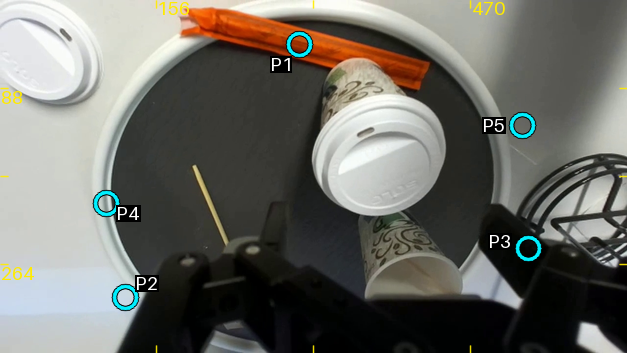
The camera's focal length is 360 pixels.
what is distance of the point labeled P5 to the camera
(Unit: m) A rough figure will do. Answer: 0.39
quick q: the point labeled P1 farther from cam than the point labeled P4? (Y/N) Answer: N.
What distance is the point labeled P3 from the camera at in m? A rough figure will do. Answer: 0.13
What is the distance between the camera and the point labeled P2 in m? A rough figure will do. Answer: 0.46
